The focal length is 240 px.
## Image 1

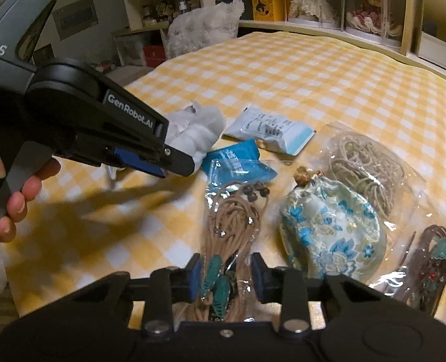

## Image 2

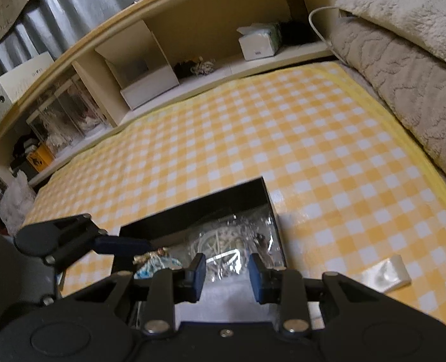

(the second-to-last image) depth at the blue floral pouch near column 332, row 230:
15 cm
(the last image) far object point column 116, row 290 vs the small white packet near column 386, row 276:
the small white packet near column 386, row 276
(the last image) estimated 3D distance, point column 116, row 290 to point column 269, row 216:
21 cm
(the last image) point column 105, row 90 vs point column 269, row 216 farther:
point column 105, row 90
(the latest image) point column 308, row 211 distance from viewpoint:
28 cm
